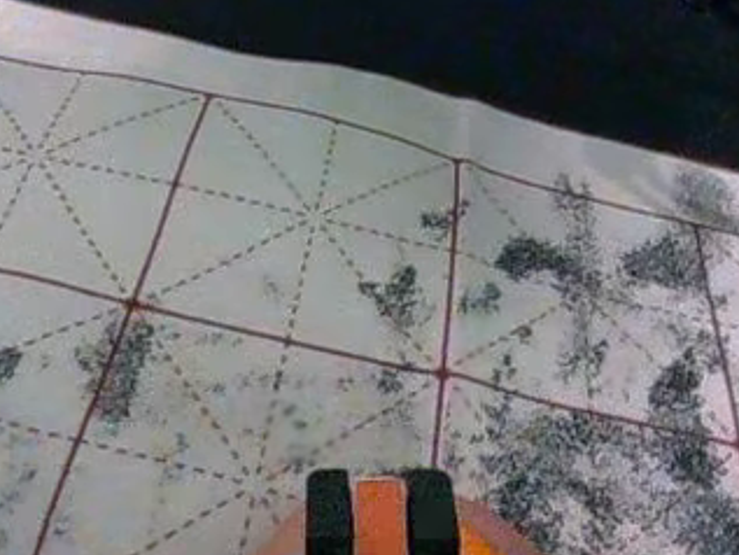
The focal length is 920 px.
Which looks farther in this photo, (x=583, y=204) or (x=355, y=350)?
(x=583, y=204)

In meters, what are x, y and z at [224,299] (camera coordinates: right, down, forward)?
(-0.046, 0.007, 0.291)

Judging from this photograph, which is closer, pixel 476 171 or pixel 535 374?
pixel 535 374

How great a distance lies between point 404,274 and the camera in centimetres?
31.4

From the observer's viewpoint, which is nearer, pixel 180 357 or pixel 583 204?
pixel 180 357

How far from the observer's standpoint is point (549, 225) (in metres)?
0.346

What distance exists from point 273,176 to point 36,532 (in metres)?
0.148

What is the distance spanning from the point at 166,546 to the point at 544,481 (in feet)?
0.361

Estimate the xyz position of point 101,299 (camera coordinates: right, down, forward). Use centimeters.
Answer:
(-8.3, 0.7, 28.1)

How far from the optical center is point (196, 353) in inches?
10.90

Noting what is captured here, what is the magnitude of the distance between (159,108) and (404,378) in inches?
5.52

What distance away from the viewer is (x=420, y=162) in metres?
0.351

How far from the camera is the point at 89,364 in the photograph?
0.266 m

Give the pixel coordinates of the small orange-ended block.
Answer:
(385,528)

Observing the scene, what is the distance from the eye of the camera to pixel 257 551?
0.791ft

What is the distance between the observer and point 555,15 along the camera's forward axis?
1.445ft

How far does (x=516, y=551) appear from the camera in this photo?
244 millimetres

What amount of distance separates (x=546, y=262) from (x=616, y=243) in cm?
3.3
